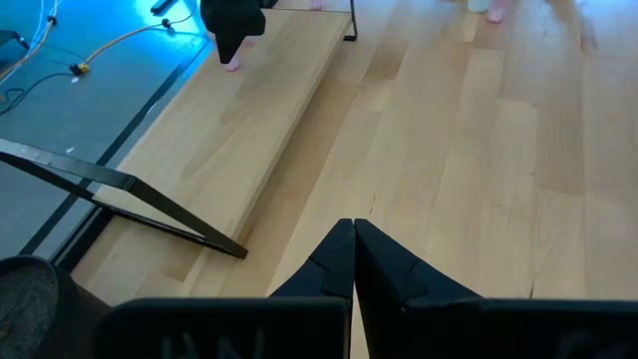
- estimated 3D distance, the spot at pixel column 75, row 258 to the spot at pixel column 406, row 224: 39 cm.
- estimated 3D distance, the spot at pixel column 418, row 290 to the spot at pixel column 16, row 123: 282 cm.
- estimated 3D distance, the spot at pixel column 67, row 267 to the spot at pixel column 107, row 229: 6 cm.
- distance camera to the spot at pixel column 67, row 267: 38 cm.
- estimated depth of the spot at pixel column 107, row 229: 41 cm.
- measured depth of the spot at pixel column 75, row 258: 38 cm.
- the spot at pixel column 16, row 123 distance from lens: 204 cm.
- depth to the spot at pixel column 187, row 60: 215 cm.
